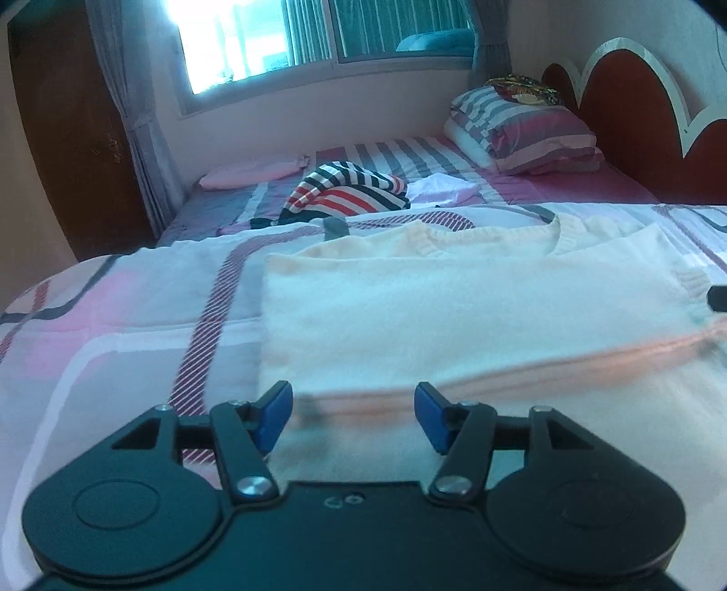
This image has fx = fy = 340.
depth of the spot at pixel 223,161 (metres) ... 1.58
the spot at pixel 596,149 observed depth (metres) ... 0.95
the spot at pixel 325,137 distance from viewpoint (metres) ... 1.56
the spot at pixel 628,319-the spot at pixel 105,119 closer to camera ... spot at pixel 628,319
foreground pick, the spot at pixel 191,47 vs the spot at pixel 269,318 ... spot at pixel 269,318
